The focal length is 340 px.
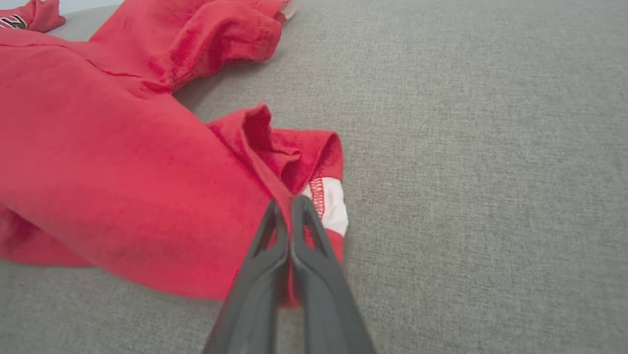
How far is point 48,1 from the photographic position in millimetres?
415

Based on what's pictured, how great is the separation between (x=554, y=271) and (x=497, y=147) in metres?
0.064

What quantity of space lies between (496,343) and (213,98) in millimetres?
205

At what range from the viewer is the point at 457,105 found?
0.185m

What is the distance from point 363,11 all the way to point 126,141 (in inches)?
9.01

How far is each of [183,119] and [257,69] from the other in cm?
9.5

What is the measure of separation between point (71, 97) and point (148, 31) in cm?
8.8

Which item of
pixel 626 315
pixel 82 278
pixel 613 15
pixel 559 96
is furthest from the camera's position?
pixel 613 15

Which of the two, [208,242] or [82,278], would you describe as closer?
[208,242]

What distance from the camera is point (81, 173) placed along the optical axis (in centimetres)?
14.4

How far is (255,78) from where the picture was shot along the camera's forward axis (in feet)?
0.762

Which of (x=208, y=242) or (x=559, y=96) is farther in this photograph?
(x=559, y=96)

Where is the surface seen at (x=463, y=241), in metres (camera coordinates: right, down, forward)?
(0.061, 0.026, 0.134)

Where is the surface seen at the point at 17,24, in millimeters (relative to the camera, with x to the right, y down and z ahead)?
(-355, -184, 380)

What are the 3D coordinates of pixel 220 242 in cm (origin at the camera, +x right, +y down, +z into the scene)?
(-3.7, 2.6, 13.0)

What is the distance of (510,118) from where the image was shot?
0.173m

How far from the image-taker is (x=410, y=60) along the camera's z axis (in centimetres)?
22.2

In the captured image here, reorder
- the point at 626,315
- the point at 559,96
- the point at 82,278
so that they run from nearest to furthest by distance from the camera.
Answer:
the point at 626,315 → the point at 82,278 → the point at 559,96

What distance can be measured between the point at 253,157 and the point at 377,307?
79mm

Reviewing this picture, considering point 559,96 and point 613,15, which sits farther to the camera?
point 613,15

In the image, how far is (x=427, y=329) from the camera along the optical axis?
115 millimetres

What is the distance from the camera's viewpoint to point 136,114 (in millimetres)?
158

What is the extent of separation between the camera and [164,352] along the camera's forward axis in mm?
126
